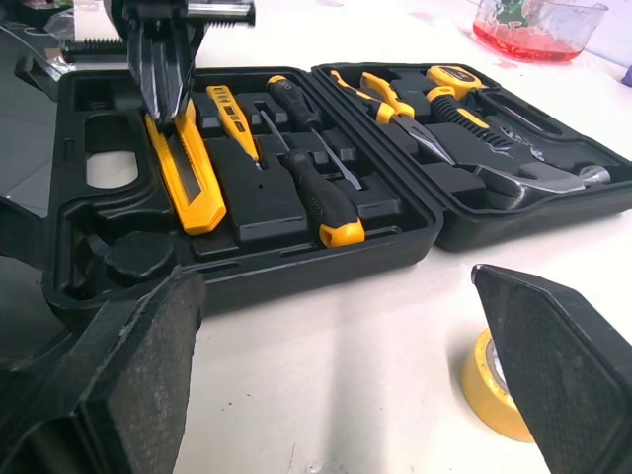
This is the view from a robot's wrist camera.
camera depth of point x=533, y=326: 3.0 in
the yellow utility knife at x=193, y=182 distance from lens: 8.2 in
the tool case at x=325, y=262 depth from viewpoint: 7.0 in
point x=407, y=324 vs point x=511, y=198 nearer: point x=407, y=324
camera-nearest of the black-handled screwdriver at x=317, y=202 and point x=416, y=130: the black-handled screwdriver at x=317, y=202
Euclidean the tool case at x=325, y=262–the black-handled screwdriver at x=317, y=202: 1.7 in
